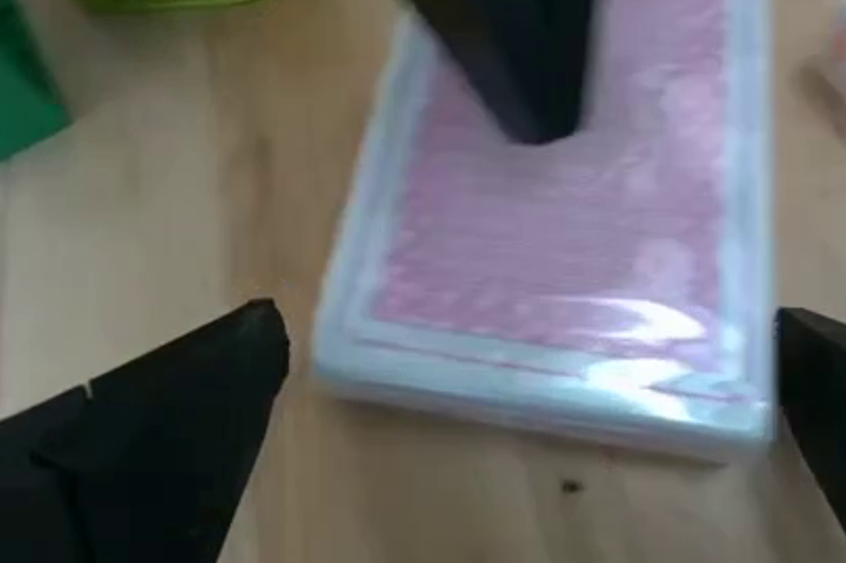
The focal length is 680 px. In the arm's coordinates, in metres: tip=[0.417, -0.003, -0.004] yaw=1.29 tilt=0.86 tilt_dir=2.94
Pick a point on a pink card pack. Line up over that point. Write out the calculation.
Pink card pack: at (545, 298)
Where the gripper would land: (531, 332)
Gap right in the picture ≈ 0.003 m
Gap up in the picture ≈ 0.002 m
Picture right, in the arm's axes = (cos(yaw), sin(yaw)) = (cos(1.29), sin(1.29)) = (0.277, 0.961)
Picture up, in the arm's axes = (-sin(yaw), cos(yaw)) = (-0.961, 0.277)
Move = gap right · picture right + gap up · picture up = 0.003 · (0.277, 0.961) + 0.002 · (-0.961, 0.277) = (-0.001, 0.003) m
Goal = tip + move = (0.417, -0.003) + (-0.001, 0.003) = (0.416, 0.000) m
Length of the move = √((-0.001)² + 0.003²) = 0.003 m
Lined up before the move (within 0.02 m)? 0.003 < 0.02, so yes
